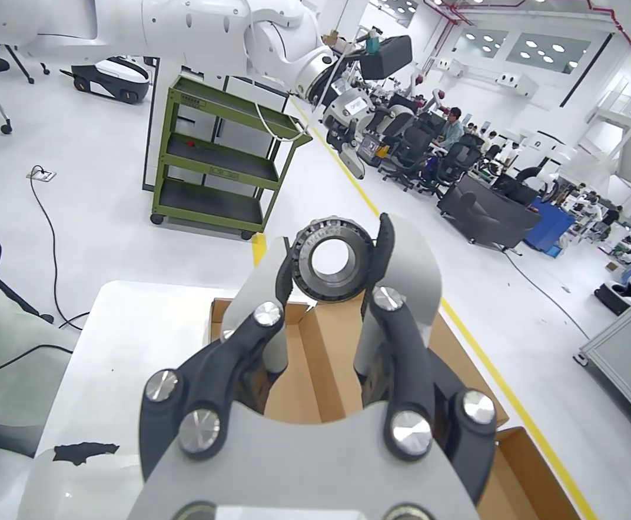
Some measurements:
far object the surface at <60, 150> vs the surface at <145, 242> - The surface at <60, 150>.
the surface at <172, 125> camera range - 1.37 m.
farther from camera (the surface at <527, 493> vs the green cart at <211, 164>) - The green cart at <211, 164>.
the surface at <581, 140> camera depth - 3.96 m.
